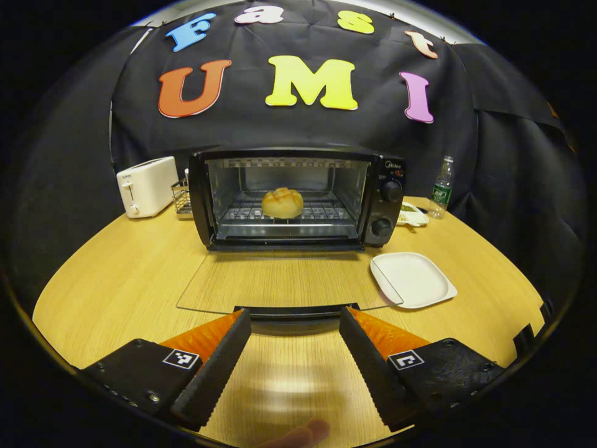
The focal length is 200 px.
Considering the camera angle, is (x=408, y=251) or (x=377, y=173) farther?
(x=408, y=251)

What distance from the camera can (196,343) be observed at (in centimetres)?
8.2

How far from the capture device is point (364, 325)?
0.108 m

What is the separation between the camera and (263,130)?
58.3 centimetres

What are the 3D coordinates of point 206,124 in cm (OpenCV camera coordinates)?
(-31.4, -38.8, 55.0)

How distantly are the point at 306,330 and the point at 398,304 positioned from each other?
12.9cm

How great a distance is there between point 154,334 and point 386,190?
385mm

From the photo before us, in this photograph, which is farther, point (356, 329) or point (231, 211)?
point (231, 211)

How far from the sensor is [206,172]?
0.832 ft

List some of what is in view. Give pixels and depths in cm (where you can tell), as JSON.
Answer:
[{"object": "black electric oven", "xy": [385, 186], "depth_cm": 26.5}, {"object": "water bottle", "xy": [442, 186]}, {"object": "wire holder", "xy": [181, 198]}, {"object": "golden bun", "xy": [282, 203], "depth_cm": 32.1}, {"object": "white toaster", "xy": [146, 185], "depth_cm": 38.0}, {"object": "empty white square plate", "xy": [413, 280], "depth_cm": 26.4}]

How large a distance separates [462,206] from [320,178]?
69.2 centimetres

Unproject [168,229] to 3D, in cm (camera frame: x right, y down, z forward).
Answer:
(-29.6, 1.4, 38.2)

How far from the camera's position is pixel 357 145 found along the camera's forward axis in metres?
0.621

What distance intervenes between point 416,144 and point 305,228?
2.130 feet

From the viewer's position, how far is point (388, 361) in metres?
0.062

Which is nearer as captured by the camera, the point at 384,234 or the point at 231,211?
the point at 384,234

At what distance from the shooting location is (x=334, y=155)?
0.822ft

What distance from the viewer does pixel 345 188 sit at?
37.5 cm
